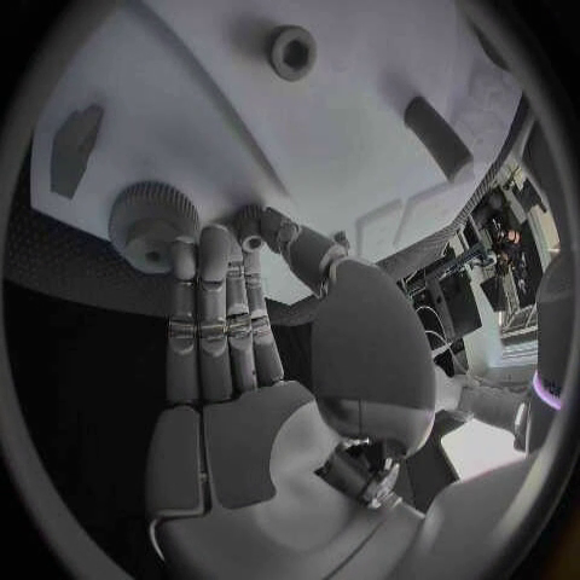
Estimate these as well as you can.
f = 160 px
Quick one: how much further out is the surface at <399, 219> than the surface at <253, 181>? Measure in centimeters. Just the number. 6.6
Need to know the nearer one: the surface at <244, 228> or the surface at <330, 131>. surface at <330, 131>
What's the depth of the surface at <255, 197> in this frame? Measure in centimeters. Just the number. 9.7
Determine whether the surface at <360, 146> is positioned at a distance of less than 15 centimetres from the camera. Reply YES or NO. YES.
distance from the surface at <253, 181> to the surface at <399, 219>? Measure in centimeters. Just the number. 16.4
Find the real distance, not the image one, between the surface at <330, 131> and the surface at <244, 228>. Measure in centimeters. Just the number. 6.8
